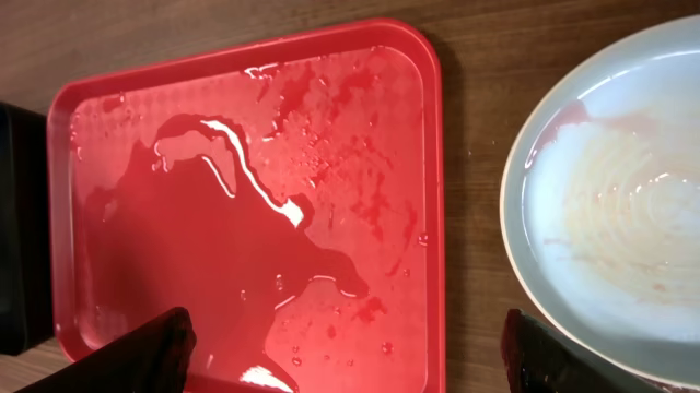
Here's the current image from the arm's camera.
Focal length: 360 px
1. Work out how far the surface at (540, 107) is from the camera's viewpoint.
19.8 cm
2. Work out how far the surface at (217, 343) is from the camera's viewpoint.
31.5 cm
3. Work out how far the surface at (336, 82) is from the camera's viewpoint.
27.0 cm
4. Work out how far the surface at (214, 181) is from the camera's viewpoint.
31.3 cm
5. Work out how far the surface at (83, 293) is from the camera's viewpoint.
37.8 cm
